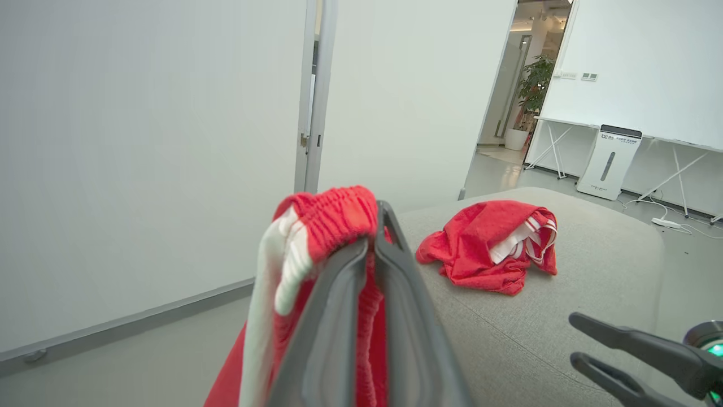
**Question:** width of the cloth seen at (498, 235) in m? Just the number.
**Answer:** 0.157

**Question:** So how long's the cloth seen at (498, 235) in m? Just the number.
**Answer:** 0.234

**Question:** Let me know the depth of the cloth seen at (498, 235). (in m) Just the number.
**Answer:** 0.470

